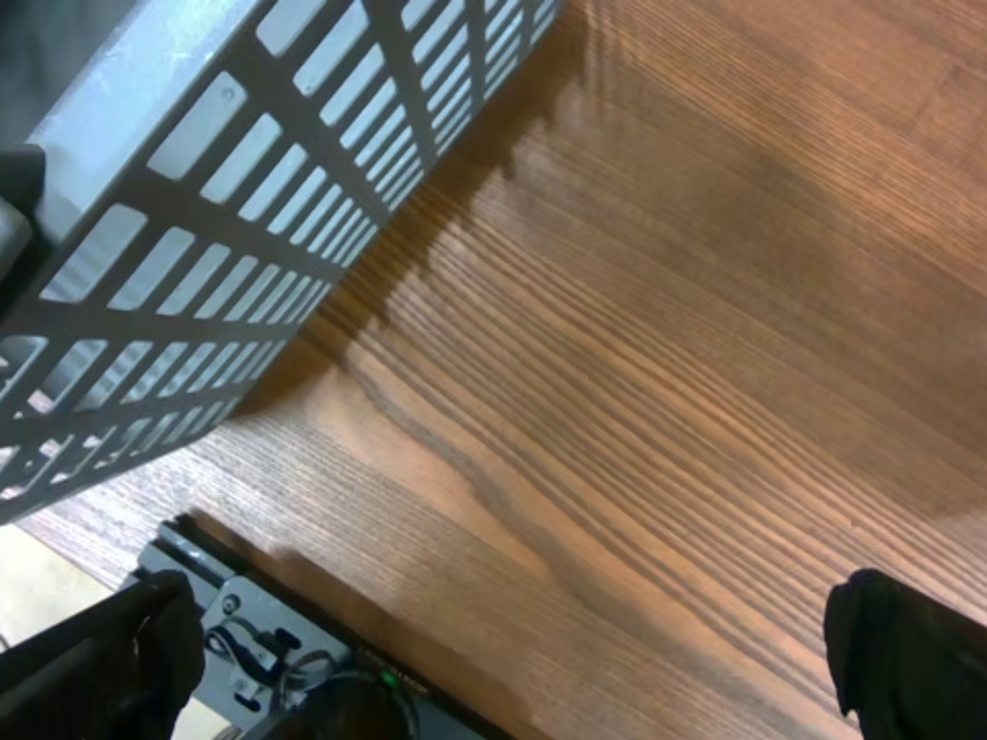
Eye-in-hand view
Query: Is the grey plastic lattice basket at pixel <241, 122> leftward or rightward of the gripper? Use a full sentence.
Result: In this image, the grey plastic lattice basket at pixel <241, 122> sits on the gripper's left.
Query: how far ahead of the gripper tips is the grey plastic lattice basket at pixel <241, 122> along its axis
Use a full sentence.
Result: Looking down the gripper's axis, the fingertips are behind the grey plastic lattice basket at pixel <241, 122> by 9.4 centimetres.
